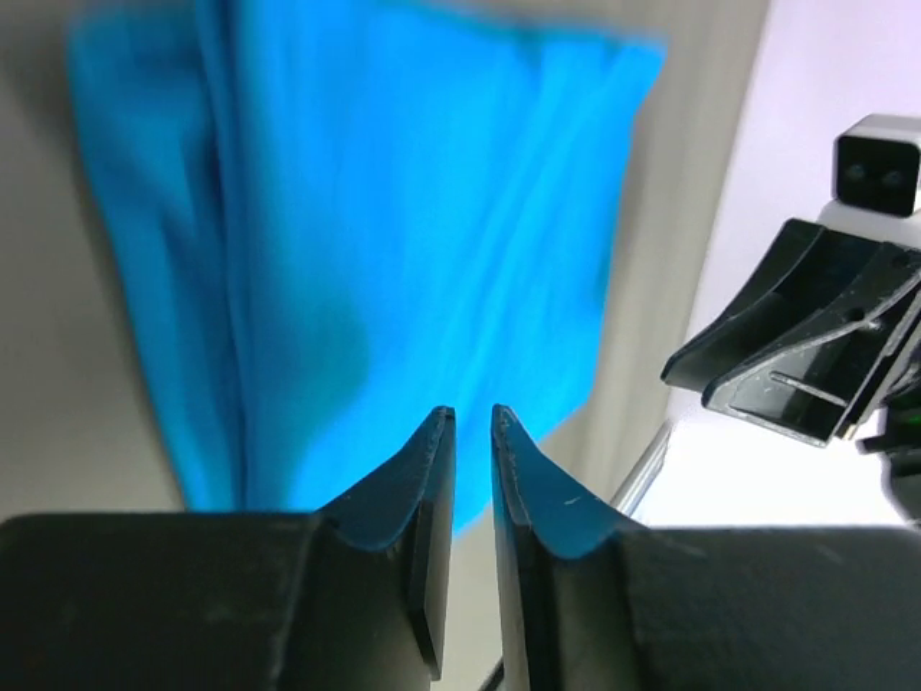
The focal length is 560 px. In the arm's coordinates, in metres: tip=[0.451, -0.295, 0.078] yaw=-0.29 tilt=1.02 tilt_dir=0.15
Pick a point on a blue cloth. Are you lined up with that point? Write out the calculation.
Blue cloth: pixel (356, 195)
Where the gripper would land if lowered straight down: (374, 380)
Error right in the image ≈ -0.003 m
Error up in the image ≈ 0.055 m
Image right, in the arm's axes = (cos(yaw), sin(yaw)) = (cos(-0.29), sin(-0.29)) = (0.958, -0.286)
Image up, in the arm's axes = (-sin(yaw), cos(yaw)) = (0.286, 0.958)
Move = error right · image right + error up · image up = -0.003 · (0.958, -0.286) + 0.055 · (0.286, 0.958) = (0.013, 0.054) m
Target = tip + move = (0.451, -0.295) + (0.013, 0.054) = (0.464, -0.241) m
Length of the move = √(0.013² + 0.054²) = 0.056 m
Lined up (within 0.02 m)? 0.056 ≥ 0.02, so no
